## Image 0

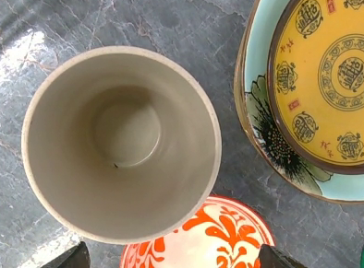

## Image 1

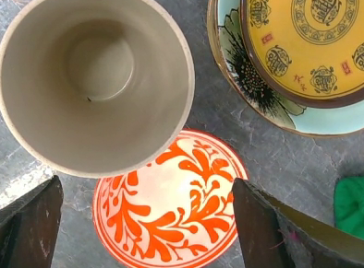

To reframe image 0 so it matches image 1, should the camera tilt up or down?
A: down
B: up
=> A: down
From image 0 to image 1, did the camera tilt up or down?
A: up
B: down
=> B: down
